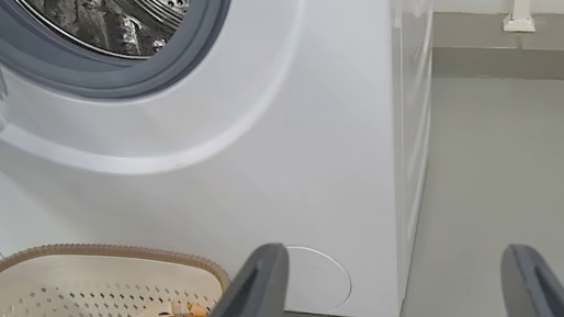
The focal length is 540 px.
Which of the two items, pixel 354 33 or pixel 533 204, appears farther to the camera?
pixel 533 204

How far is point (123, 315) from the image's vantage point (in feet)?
2.112

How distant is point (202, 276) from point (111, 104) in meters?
0.192

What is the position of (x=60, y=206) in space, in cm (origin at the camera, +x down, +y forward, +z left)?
(5.3, 63.6, 23.8)

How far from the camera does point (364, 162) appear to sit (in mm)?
482

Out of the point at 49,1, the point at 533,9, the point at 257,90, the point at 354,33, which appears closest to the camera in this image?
the point at 354,33

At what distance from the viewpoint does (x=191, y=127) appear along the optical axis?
1.775ft

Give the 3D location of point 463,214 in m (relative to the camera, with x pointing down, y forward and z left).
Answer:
(0.083, 0.769, -0.264)

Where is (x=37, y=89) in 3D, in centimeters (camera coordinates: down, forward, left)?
(-6.7, 57.5, 23.5)

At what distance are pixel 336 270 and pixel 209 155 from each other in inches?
6.98

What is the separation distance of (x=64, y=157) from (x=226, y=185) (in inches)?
6.96

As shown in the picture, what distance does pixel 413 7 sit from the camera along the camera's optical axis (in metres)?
0.513

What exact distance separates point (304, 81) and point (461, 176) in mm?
490

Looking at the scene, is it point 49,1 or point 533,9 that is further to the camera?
point 533,9

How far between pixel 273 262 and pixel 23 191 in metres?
0.617

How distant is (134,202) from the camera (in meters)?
0.600

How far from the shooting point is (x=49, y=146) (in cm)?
60.4

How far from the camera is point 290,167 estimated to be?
512mm

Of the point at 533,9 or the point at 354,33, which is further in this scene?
the point at 533,9

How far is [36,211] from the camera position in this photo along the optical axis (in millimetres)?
653

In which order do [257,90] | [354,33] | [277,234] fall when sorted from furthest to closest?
[277,234] → [257,90] → [354,33]

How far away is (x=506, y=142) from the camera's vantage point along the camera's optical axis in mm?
920

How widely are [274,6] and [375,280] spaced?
0.294 m
